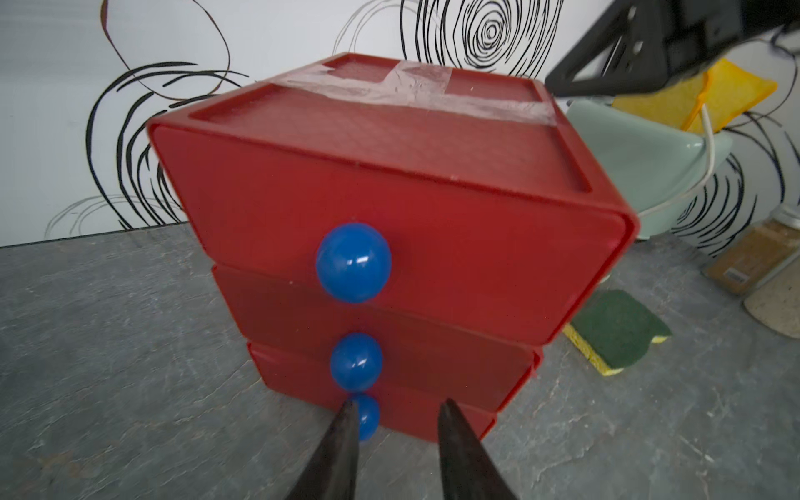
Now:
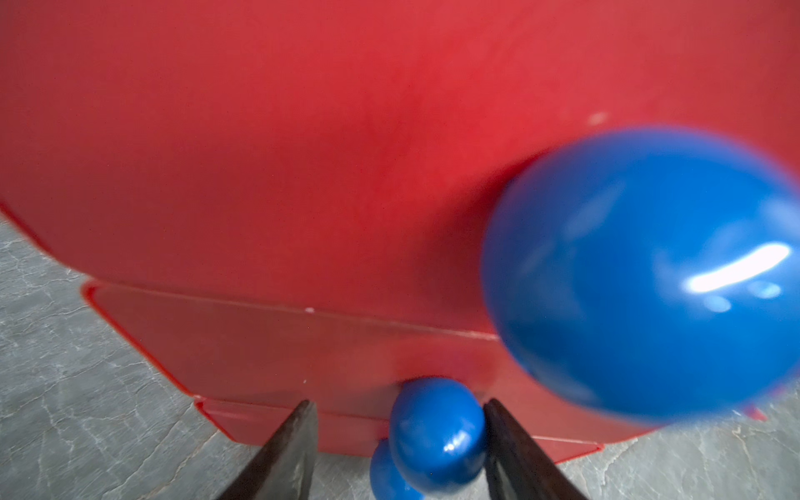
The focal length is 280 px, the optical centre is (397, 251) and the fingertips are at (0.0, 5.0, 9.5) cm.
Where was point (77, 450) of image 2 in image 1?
[184, 375]
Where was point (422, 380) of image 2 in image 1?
[352, 332]
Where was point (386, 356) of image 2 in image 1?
[332, 315]
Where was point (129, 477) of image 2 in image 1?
[207, 396]
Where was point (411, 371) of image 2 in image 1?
[346, 327]
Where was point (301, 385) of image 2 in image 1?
[296, 333]
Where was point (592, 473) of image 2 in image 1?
[529, 470]
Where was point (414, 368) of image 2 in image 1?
[347, 325]
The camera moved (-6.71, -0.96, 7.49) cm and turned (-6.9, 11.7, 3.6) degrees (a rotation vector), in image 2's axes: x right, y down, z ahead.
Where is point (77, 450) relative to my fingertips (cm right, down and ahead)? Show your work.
Match in image 1: (184, 375)
Lens distortion: small
Corrected for the turn = (184, 375) rotated by (6.9, -11.7, -3.6) degrees = (101, 373)
Parallax in y = 373 - 450 = -77 px
Pixels from centre = 373 - 251 = 122 px
Depth = (focal length * move down - pixels from centre * move ahead) / parallax = (280 * (-0.96) - 122 * 7.49) / (-77) = (-268.8 - 913.78) / (-77) = -1182.58 / (-77) = 15.4 cm
Right of the camera ~ -17.7 cm
Down from the camera ~ 10.3 cm
From the fingertips = (right, down, depth) - fingertips = (-17.7, 10.3, 15.4) - (0.0, 5.0, 9.5) = (-17.7, 5.3, 5.9) cm
Between the fingers? no
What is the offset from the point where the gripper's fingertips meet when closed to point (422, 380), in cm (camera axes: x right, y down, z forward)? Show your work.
Match in image 1: (352, 332)
Lens distortion: small
Corrected for the turn = (352, 332) rotated by (6.9, -11.7, -3.6) degrees = (297, 304)
Parallax in x = 297 - 422 = -125 px
Pixels from centre = 297 - 397 = -100 px
Depth = (focal length * move right - pixels from centre * move ahead) / parallax = (280 * (-6.71) - (-100) * 7.49) / (-125) = (-1878.8 - (-749)) / (-125) = -1129.8 / (-125) = 9.0 cm
Right of the camera ~ 0.8 cm
Down from the camera ~ 3.9 cm
From the fingertips = (right, down, depth) - fingertips = (0.8, 3.9, 9.0) - (0.0, 5.0, 9.5) = (0.8, -1.1, -0.5) cm
Between the fingers? maybe
